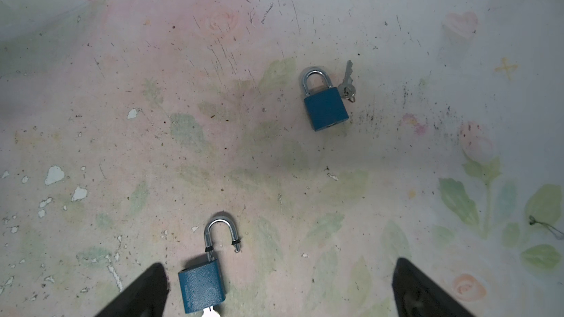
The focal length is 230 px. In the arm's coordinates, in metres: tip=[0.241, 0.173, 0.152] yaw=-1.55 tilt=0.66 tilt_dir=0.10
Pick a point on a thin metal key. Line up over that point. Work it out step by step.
Thin metal key: pixel (347, 89)
Where the gripper would land: (283, 222)
Gap right in the picture ≈ 0.073 m
Gap up in the picture ≈ 0.132 m
Picture right, in the arm's axes = (cos(yaw), sin(yaw)) = (cos(-1.55), sin(-1.55)) = (0.021, -1.000)
Picture up, in the arm's axes = (-sin(yaw), cos(yaw)) = (1.000, 0.021)
Move = gap right × picture right + gap up × picture up = 0.073 × (0.021, -1.000) + 0.132 × (1.000, 0.021) = (0.134, -0.070) m
Target = tip + move = (0.241, 0.173) + (0.134, -0.070) = (0.375, 0.103) m
Length of the move = √(0.134² + (-0.070)²) = 0.151 m
Lined up before the move (within 0.02 m)? 0.151 ≥ 0.02, so no
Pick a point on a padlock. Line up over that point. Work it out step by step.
Padlock: pixel (324, 105)
Where the gripper would land: (283, 222)
Gap right in the picture ≈ 0.044 m
Gap up in the picture ≈ 0.111 m
Picture right, in the arm's axes = (cos(yaw), sin(yaw)) = (cos(-1.55), sin(-1.55)) = (0.021, -1.000)
Picture up, in the arm's axes = (-sin(yaw), cos(yaw)) = (1.000, 0.021)
Move = gap right × picture right + gap up × picture up = 0.044 × (0.021, -1.000) + 0.111 × (1.000, 0.021) = (0.112, -0.042) m
Target = tip + move = (0.241, 0.173) + (0.112, -0.042) = (0.353, 0.131) m
Length of the move = √(0.112² + (-0.042)²) = 0.120 m
Lined up before the move (within 0.02 m)? 0.120 ≥ 0.02, so no
